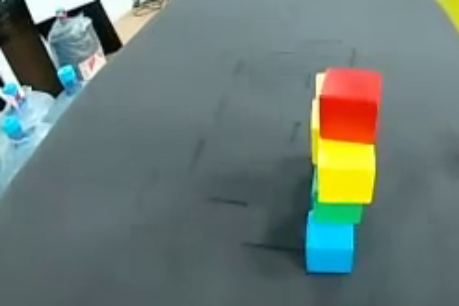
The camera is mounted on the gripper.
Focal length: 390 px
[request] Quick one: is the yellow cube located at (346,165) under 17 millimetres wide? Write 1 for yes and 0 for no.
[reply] 0
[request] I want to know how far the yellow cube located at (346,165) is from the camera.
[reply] 203 millimetres.
